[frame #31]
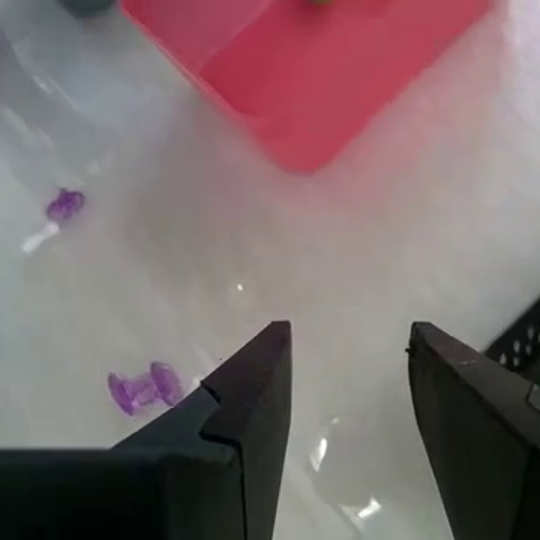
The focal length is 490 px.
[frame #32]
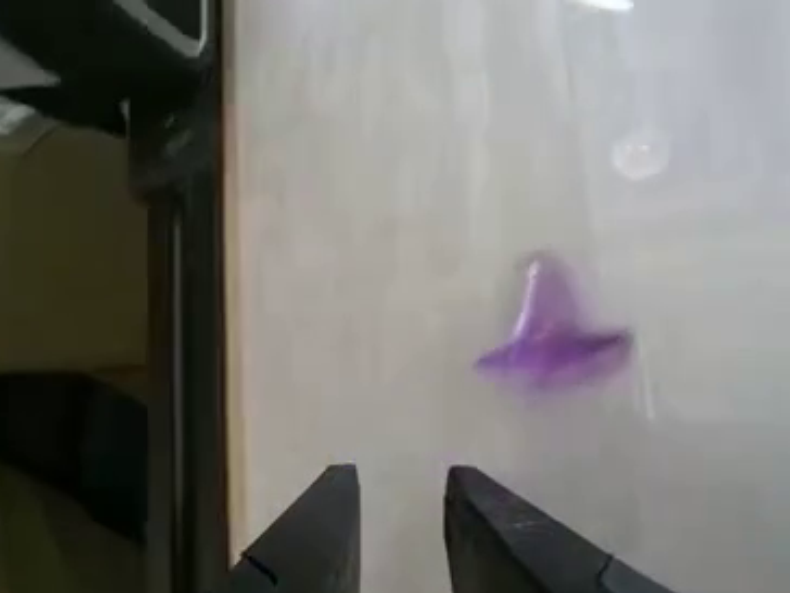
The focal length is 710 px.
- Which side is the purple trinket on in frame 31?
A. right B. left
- B.
